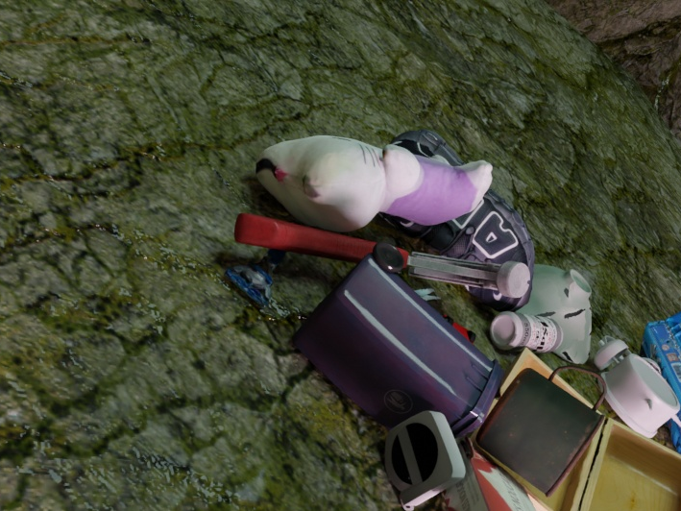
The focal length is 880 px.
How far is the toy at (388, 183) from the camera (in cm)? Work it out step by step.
Edge pixels: (255, 171), (481, 202)
Physical size across the view ≈ 21.9 cm
Size in the image = √((481 − 255)² + (202 − 171)²) = 228 px
Depth = focal length × physical size ÷ size in the image = 880 × 21.9 ÷ 228 = 84.5 cm
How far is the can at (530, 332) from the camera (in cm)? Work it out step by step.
Edge pixels: (489, 328), (562, 336)
Physical size across the view ≈ 8.5 cm
Size in the image = √((562 − 489)² + (336 − 328)²) = 73 px
Depth = focal length × physical size ÷ size in the image = 880 × 8.5 ÷ 73 = 102.5 cm
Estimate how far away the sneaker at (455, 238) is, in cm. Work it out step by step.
Edge pixels: (393, 138), (531, 276)
Physical size across the view ≈ 21.9 cm
Size in the image = √((531 − 393)² + (276 − 138)²) = 195 px
Depth = focal length × physical size ÷ size in the image = 880 × 21.9 ÷ 195 = 98.8 cm
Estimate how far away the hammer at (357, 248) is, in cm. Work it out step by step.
Edge pixels: (234, 227), (530, 281)
Physical size across the view ≈ 28.0 cm
Size in the image = √((530 − 234)² + (281 − 227)²) = 301 px
Depth = focal length × physical size ÷ size in the image = 880 × 28.0 ÷ 301 = 81.9 cm
